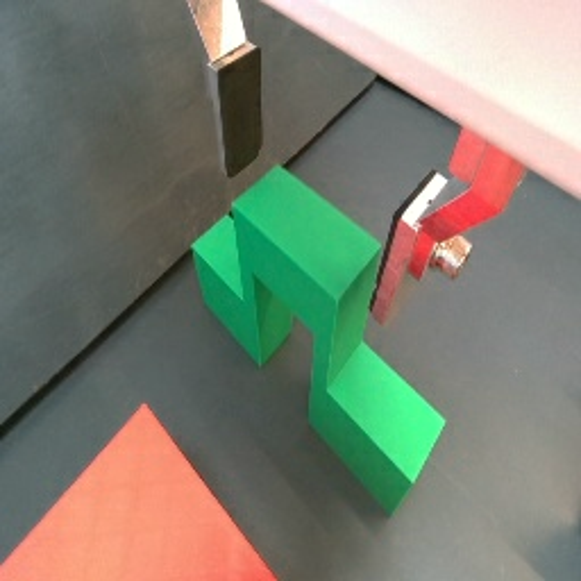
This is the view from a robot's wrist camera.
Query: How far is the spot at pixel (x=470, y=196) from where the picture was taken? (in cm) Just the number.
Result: 9.4
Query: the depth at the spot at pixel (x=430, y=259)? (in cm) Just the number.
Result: 12.1
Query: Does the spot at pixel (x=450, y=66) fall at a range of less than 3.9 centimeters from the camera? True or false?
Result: false
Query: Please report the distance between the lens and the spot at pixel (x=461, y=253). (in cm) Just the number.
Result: 11.9
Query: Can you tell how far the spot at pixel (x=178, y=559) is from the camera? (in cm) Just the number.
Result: 13.4
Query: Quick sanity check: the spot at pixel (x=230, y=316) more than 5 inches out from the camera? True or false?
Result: true
